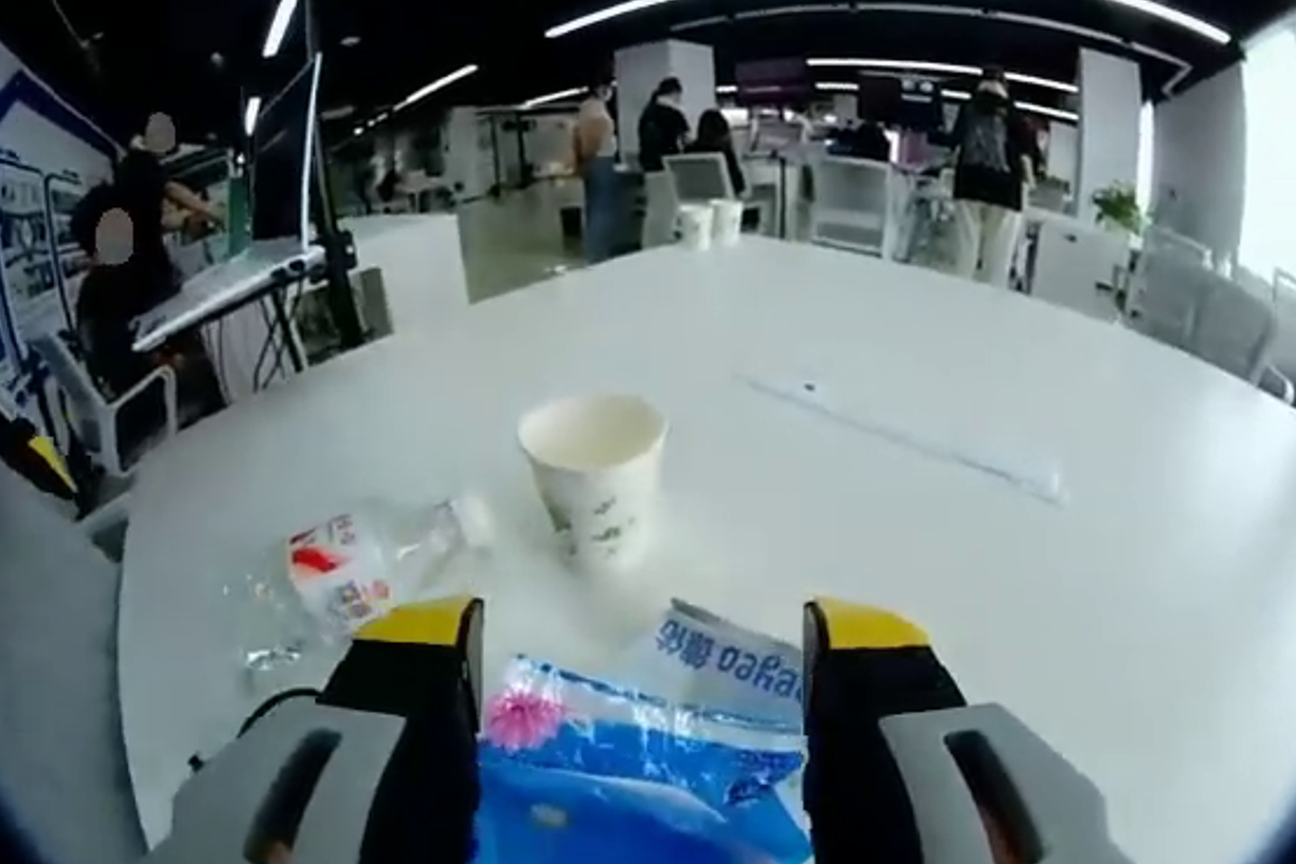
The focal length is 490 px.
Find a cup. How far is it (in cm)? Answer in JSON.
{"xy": [591, 475], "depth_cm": 21.5}
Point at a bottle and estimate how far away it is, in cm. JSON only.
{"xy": [346, 568], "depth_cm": 19.8}
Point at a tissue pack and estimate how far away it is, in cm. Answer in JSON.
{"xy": [638, 802], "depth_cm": 11.4}
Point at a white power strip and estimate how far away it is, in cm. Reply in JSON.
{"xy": [907, 440], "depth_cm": 34.7}
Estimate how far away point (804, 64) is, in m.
2.699
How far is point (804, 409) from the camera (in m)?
0.398
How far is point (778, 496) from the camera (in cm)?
30.7
